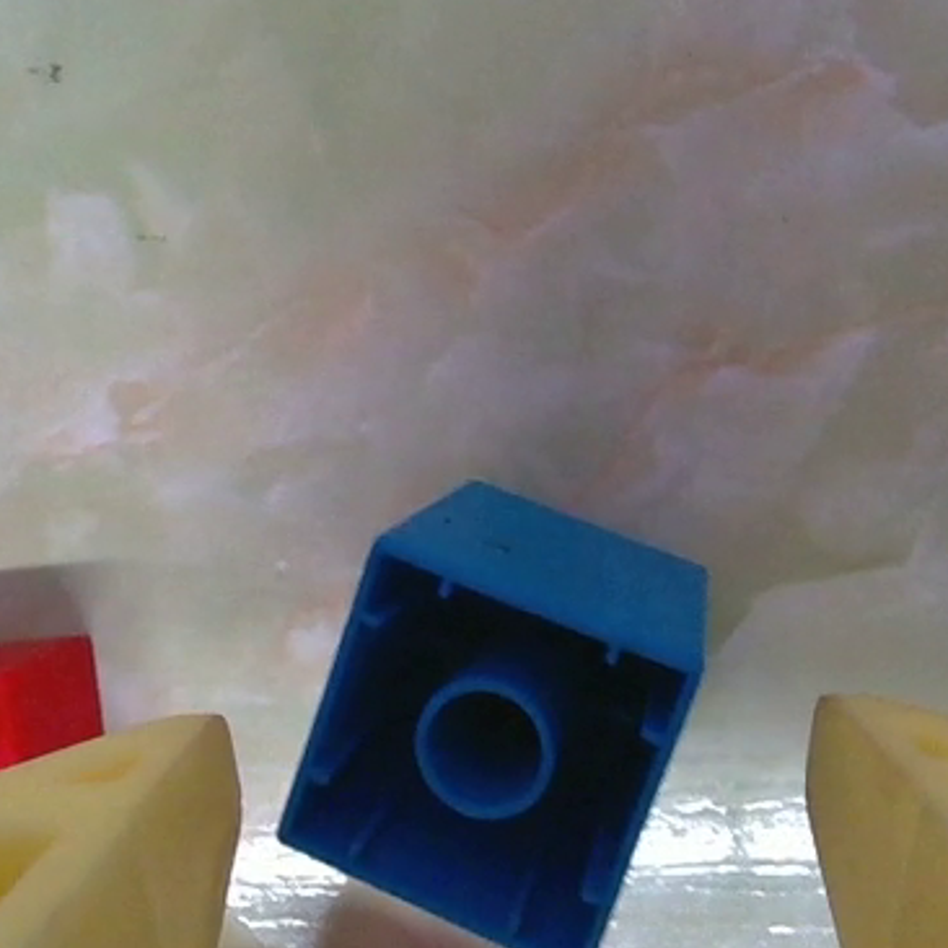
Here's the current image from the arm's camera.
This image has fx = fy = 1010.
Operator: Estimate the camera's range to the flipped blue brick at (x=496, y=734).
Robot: The estimated depth of the flipped blue brick at (x=496, y=734) from the camera is 10.1 cm.
